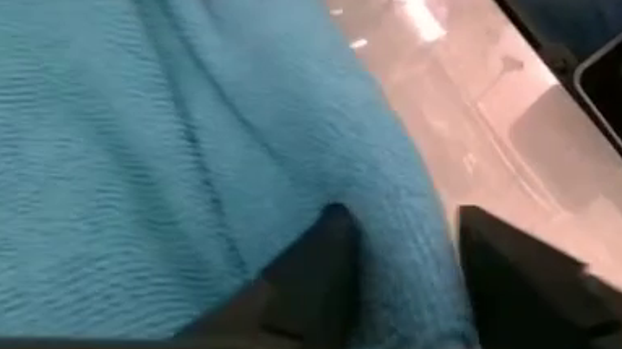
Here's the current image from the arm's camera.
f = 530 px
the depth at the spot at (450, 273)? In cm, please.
Roughly 9.8 cm from the viewpoint.
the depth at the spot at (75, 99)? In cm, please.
Roughly 13.3 cm from the viewpoint.
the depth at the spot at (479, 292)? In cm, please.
Roughly 9.2 cm from the viewpoint.
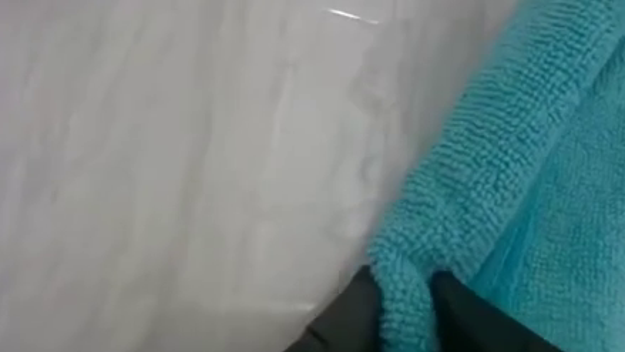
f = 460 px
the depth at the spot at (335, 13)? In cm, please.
Roughly 12.7 cm from the viewpoint.
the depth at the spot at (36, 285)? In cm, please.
Roughly 9.4 cm from the viewpoint.
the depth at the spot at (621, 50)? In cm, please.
Roughly 14.6 cm from the viewpoint.
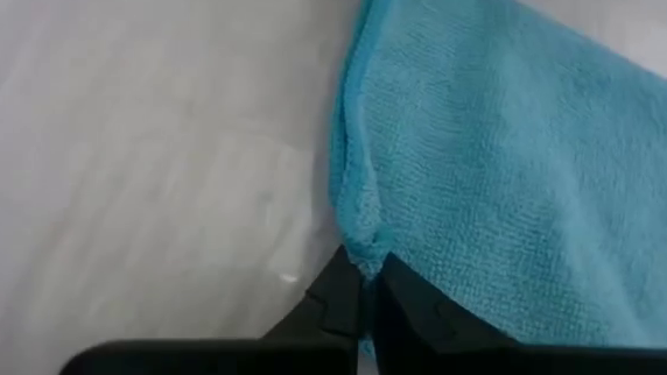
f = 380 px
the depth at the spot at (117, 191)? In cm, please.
Roughly 9.6 cm from the viewpoint.
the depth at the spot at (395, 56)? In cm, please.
Roughly 13.2 cm from the viewpoint.
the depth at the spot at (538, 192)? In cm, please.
Roughly 12.4 cm from the viewpoint.
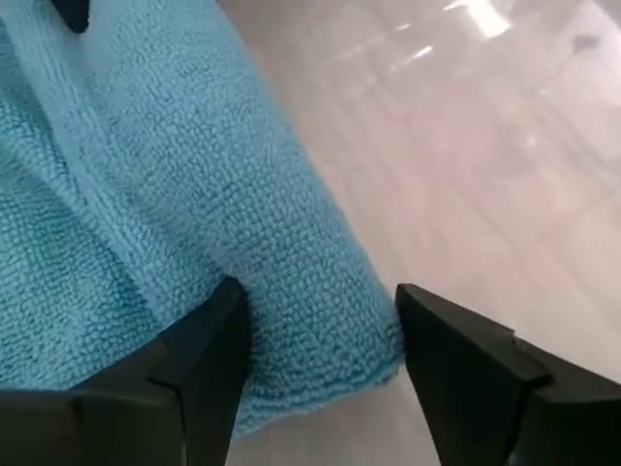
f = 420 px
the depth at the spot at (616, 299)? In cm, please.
Roughly 12.8 cm from the viewpoint.
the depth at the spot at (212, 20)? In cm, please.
Roughly 11.9 cm from the viewpoint.
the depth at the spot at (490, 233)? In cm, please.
Roughly 12.8 cm from the viewpoint.
